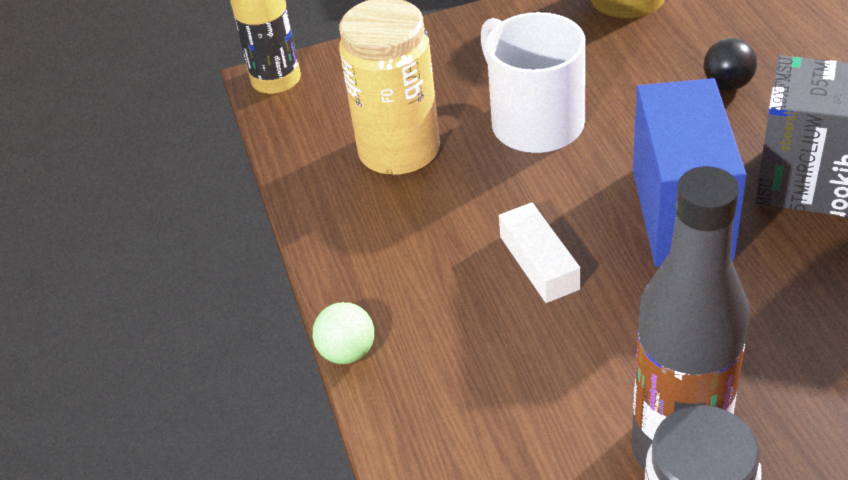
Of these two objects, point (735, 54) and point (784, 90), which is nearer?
point (784, 90)

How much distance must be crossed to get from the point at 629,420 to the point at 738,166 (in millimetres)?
190

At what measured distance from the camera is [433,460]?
0.762 metres

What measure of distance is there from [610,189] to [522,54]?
0.144 m

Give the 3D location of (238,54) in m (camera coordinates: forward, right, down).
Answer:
(2.154, -0.342, -0.342)

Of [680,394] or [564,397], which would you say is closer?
[680,394]

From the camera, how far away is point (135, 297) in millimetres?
1753

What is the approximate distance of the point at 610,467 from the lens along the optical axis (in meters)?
0.746

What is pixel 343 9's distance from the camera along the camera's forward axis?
7.292 feet

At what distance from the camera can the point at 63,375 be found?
166.1 centimetres

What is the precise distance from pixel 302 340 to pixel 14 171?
26.13 inches

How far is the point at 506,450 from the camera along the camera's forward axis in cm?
76.2

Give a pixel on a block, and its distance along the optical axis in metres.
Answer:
(539, 252), 0.849 metres

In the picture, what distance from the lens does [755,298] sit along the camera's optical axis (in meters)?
0.831

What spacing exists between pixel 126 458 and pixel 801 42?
1011 mm

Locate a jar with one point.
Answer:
(390, 85)

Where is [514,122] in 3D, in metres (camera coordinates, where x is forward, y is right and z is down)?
(0.942, 0.073, -0.095)

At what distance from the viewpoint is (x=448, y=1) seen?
2209mm
